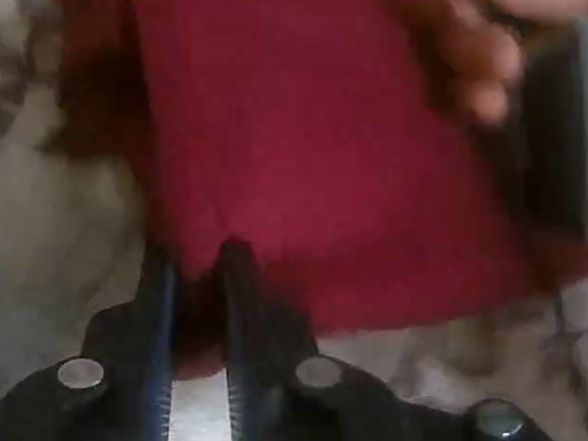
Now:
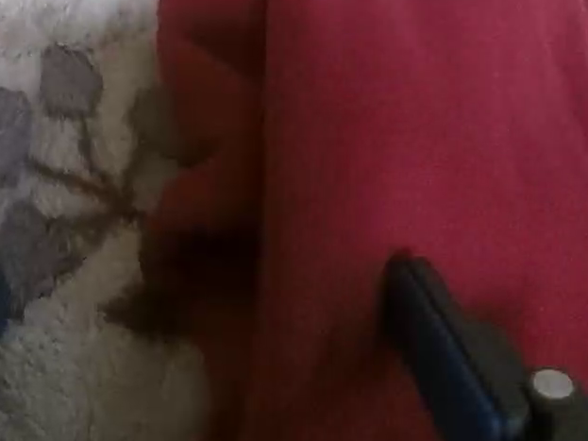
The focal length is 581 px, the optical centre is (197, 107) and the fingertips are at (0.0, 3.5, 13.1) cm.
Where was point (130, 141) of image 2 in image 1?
[25, 23]
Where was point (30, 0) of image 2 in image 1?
out of view
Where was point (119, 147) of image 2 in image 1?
[17, 29]
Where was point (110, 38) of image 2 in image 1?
out of view
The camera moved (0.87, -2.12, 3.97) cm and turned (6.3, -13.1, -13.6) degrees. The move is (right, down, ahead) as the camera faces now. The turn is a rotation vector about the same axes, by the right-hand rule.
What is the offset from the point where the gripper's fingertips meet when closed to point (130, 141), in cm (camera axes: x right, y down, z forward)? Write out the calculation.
Same point in image 1: (25, 23)
Lens distortion: small
Corrected for the turn = (25, 23) rotated by (-6.3, 13.1, 13.6) degrees = (178, 68)
Shift in y = 68 - 141 = -73 px
Pixels from centre = 68 - 107 = -39 px
Depth = (focal length * move down - pixels from centre * move ahead) / shift = (581 * (-2.12) - (-39) * 3.97) / (-73) = (-1231.72 - (-154.83)) / (-73) = -1076.89 / (-73) = 14.8 cm
Right of the camera = (x - centre x) * depth / focal length = (130 - 197) * 14.8 / 581 = -1.7 cm
Down from the camera = (y - centre y) * depth / focal length = (141 - 107) * 14.8 / 581 = 0.9 cm
Offset = (right, down, depth) - fingertips = (-1.7, 0.9, 14.8) - (0.0, 3.5, 13.1) = (-1.7, -2.6, 1.7) cm
Between the fingers? no
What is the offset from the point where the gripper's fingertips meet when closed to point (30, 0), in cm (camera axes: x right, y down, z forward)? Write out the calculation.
Same point in image 1: out of view, so can't triangulate
Estimated depth ~ 14.6 cm
Right of the camera ~ -4.4 cm
Down from the camera ~ -2.8 cm
Offset = (right, down, depth) - fingertips = (-4.4, -2.8, 14.6) - (0.0, 3.5, 13.1) = (-4.4, -6.3, 1.5) cm
Between the fingers? no
